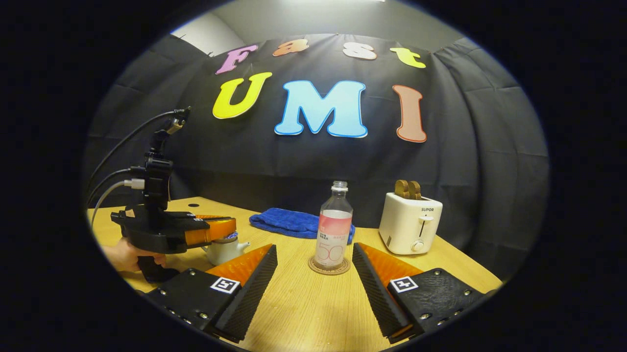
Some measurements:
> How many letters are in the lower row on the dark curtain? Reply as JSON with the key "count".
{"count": 3}
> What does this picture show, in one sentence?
A fisheye view from a gripper looks over a wooden table with a bottle, a blue cloth and other items, in front of a dark curtain with colourful letters on it.
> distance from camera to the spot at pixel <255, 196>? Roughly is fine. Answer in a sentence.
From where the picture was taken, the spot at pixel <255, 196> is about 630 mm away.
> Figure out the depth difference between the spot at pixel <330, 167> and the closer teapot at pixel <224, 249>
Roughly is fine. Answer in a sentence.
The spot at pixel <330, 167> is farther from the camera than the teapot at pixel <224, 249> by 333 mm.
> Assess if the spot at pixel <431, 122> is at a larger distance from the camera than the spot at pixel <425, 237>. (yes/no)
Yes.
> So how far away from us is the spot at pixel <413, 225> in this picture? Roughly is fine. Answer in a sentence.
Measured from the camera, the spot at pixel <413, 225> is 297 mm away.
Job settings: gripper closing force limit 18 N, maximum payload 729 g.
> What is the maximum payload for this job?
729 g
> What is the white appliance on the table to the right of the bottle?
A toaster
